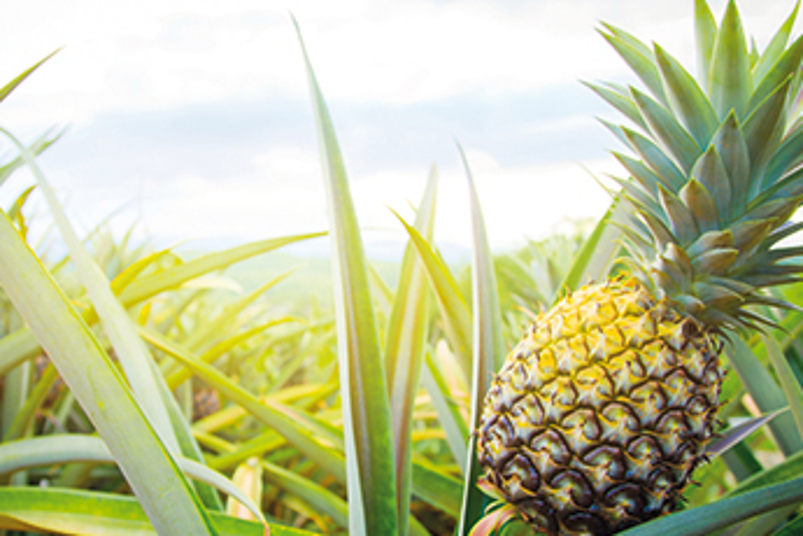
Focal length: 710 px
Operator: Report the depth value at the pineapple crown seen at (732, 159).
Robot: Depth: 37.5 centimeters.
